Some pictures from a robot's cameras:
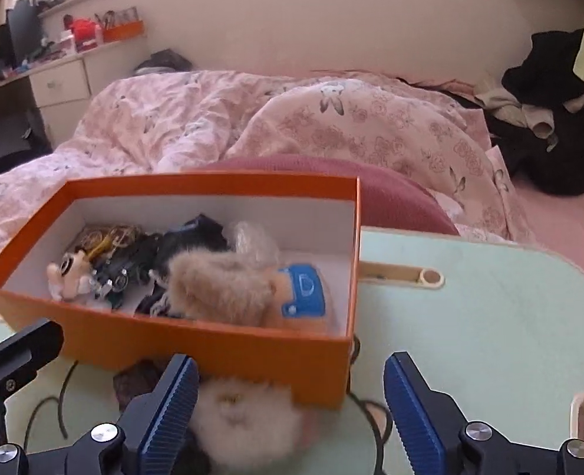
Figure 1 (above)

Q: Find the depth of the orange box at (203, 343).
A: Around 15cm
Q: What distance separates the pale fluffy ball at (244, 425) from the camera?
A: Around 15cm
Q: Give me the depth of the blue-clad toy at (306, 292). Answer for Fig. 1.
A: Around 20cm
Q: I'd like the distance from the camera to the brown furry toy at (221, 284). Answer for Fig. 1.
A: Around 19cm
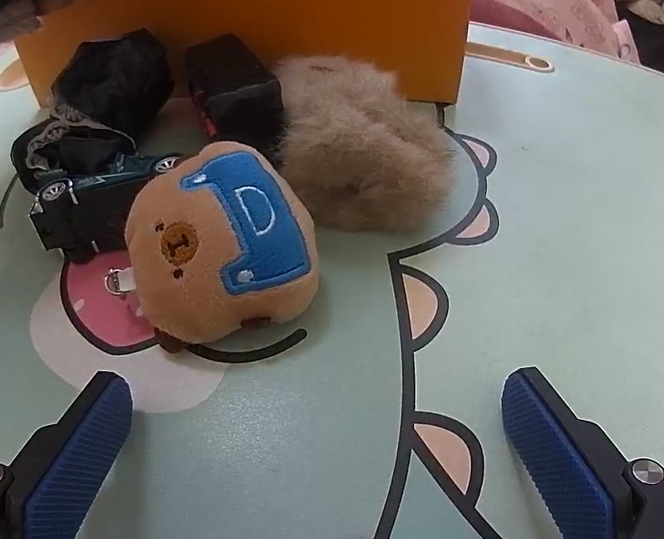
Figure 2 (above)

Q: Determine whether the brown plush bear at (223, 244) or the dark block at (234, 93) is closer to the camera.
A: The brown plush bear
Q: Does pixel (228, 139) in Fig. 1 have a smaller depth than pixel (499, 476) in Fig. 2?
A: Nope
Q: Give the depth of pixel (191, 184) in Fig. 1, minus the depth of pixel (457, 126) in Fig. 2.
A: 6cm
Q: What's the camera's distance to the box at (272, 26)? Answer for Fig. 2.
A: Around 18cm
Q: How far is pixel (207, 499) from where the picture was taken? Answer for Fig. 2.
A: Around 10cm
